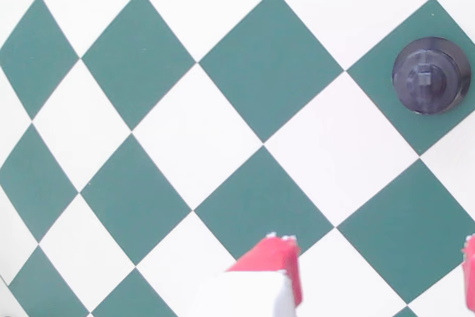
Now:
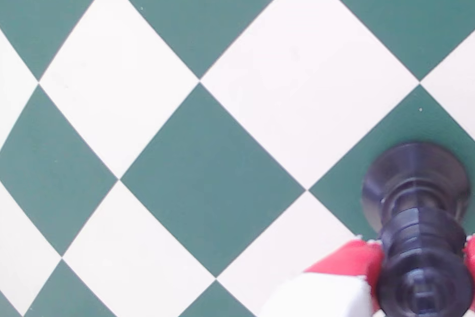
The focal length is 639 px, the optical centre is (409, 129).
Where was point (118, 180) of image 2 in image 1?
[196, 63]
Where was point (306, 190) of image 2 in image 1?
[344, 71]
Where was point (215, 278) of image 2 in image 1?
[263, 144]
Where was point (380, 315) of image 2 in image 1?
[393, 179]
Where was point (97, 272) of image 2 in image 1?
[162, 143]
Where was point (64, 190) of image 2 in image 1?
[148, 73]
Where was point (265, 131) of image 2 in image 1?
[319, 26]
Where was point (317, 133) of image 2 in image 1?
[357, 28]
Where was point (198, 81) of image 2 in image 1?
out of view
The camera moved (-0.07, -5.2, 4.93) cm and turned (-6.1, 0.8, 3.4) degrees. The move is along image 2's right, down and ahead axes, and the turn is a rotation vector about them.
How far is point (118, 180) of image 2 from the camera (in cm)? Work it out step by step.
In image 1: (196, 63)
Lens distortion: too large to triangulate
Depth ≈ 14.7 cm
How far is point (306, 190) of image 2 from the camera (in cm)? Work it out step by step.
In image 1: (344, 71)
Lens distortion: small
Without the rotation = (344, 71) rotated by (6.1, -0.8, -3.4) degrees = (328, 6)
Shift in y = 6 − 190 = -184 px
Pixels from centre = 6 − 129 = -123 px
Depth = (focal length × move down − pixels from centre × move ahead) ÷ shift = (639 × (-5.2) − (-123) × 4.93) ÷ (-184) = (-3322.8 − (-606.39)) ÷ (-184) = -2716.41 ÷ (-184) = 14.8 cm
